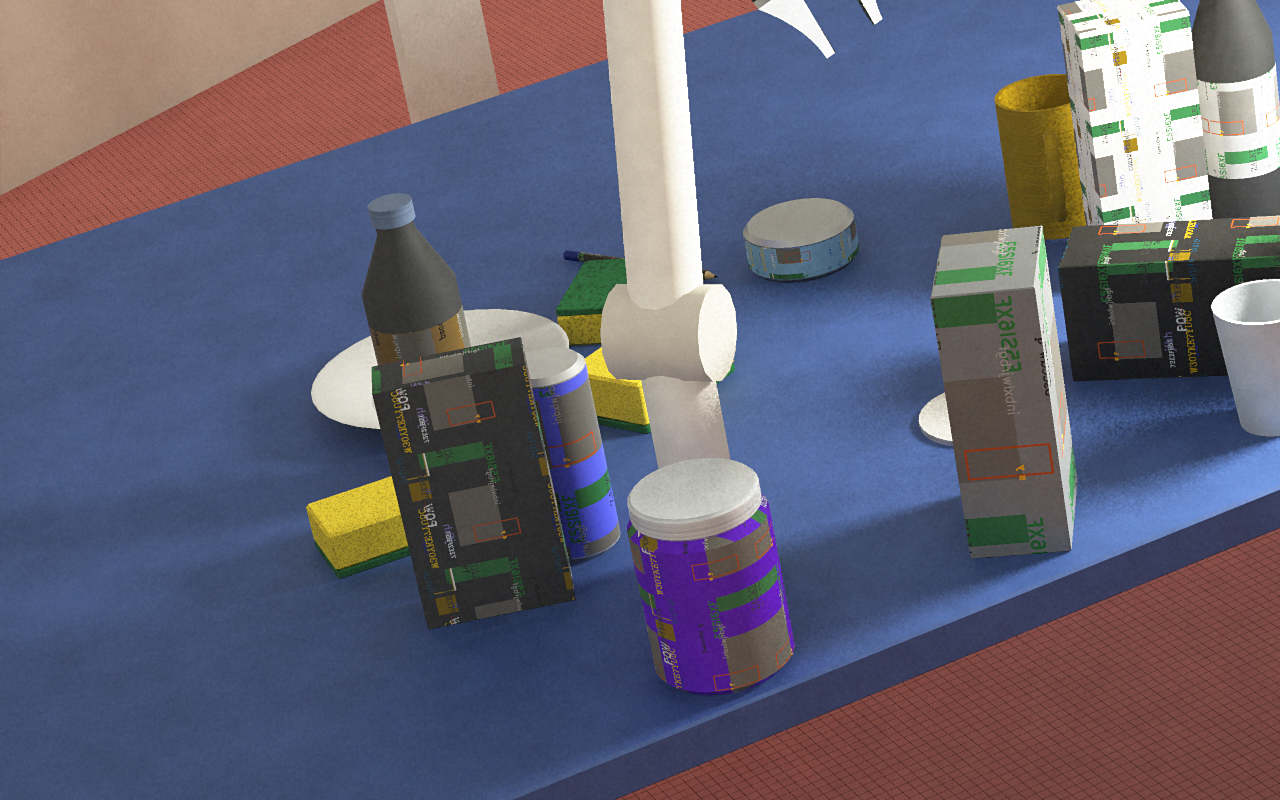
Seen from the camera, the box at 1005,392 lies at a depth of 2.0 metres.
Seen from the camera, the can at 574,451 lies at a depth of 2.1 metres.
Seen from the camera, the spot at 115,593 lies at a depth of 2.2 metres.
Seen from the camera, the spot at 843,573 lies at a depth of 2.1 metres.
Seen from the camera, the spot at 488,331 lies at a depth of 2.5 metres.
